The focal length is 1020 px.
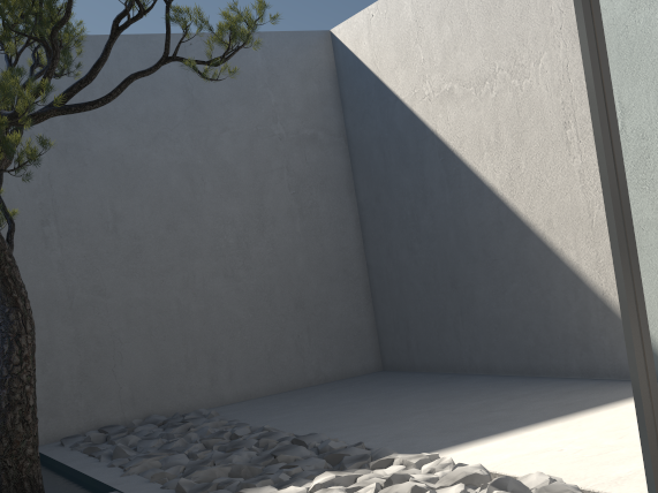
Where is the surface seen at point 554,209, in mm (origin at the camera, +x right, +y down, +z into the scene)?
(1337, -223, 5953)

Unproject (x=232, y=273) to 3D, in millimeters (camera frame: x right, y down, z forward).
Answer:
(-713, 203, 7687)

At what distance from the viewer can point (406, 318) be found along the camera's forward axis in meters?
7.71

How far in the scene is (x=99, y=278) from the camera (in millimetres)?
7276

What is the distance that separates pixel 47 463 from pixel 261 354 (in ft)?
6.03

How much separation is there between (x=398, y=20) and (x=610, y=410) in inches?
141

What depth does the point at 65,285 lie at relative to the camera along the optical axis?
23.5ft

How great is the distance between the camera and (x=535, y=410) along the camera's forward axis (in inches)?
201

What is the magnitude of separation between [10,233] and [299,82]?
3988 millimetres

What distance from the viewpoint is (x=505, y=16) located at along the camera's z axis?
20.2 ft

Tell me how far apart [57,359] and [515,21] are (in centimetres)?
378

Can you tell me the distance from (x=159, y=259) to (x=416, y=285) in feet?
6.11

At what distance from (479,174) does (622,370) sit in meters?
1.68

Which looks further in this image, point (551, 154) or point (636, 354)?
point (551, 154)

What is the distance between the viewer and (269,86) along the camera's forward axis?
7.95 meters

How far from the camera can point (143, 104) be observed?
7516 mm

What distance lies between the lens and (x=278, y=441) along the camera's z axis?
17.8ft

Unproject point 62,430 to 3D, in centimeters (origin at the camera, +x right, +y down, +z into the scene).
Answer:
(-179, 124, 708)

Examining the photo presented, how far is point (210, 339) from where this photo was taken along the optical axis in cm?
757

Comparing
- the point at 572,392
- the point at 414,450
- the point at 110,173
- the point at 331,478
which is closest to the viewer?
the point at 331,478

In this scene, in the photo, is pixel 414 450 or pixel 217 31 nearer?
pixel 217 31

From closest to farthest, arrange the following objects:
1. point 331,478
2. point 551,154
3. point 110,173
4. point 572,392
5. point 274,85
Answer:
point 331,478 → point 572,392 → point 551,154 → point 110,173 → point 274,85

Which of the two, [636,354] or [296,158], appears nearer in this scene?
[636,354]
